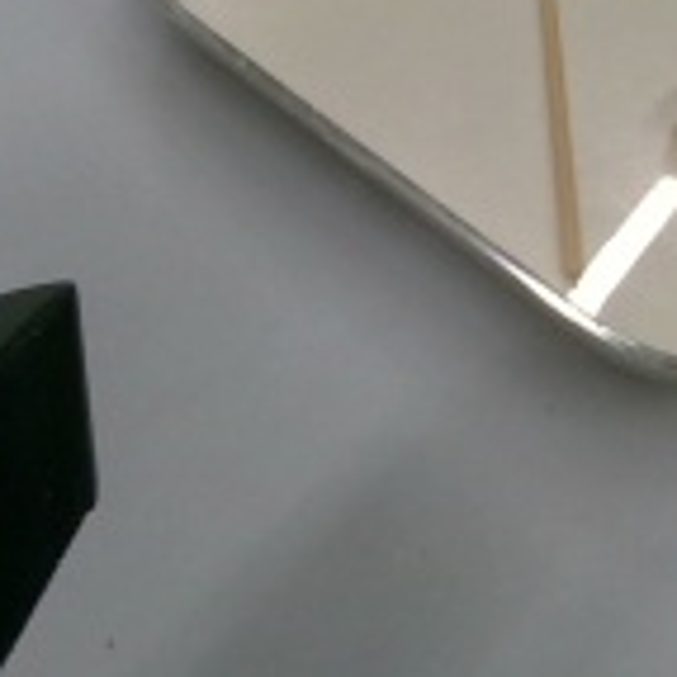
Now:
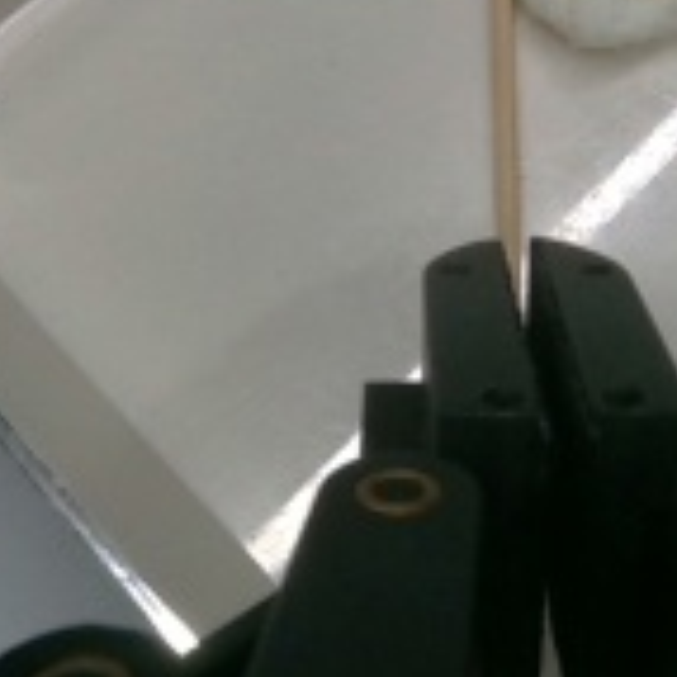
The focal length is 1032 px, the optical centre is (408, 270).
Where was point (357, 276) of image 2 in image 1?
[462, 55]
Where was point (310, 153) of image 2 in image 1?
out of view
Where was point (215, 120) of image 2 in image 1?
out of view
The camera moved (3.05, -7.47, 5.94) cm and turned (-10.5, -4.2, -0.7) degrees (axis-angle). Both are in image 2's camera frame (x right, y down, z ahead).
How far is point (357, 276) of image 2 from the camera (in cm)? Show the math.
In image 1: (462, 55)
Lens distortion: small
With the camera's turn undone = (462, 55) rotated by (10.5, 4.2, 0.7) degrees = (548, -154)
Shift in y = -154 - 276 = -430 px
Pixels from centre = -154 - 270 = -424 px
Depth = (focal length * move down - pixels from centre * move ahead) / shift = (1032 * (-7.47) - (-424) * 5.94) / (-430) = (-7709.04 - (-2518.56)) / (-430) = -5190.48 / (-430) = 12.1 cm
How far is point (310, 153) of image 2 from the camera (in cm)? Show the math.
In image 1: out of view, so can't triangulate
Estimated depth: about 12.7 cm
